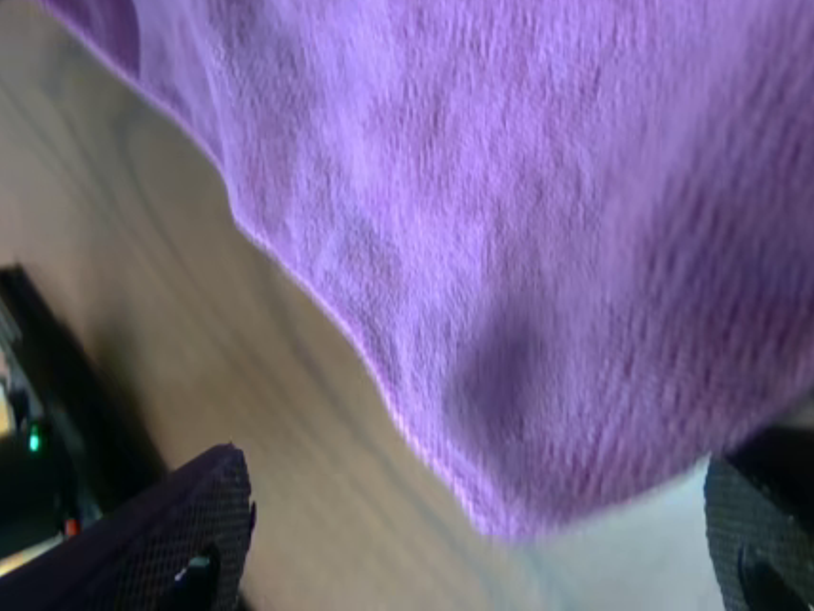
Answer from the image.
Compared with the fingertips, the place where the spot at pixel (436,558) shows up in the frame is lower.
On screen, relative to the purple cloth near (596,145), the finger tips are lower.
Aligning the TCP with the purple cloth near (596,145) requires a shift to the right.
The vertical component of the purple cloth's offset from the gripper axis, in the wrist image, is 0.048 m up.
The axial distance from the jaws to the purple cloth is 0.022 m.
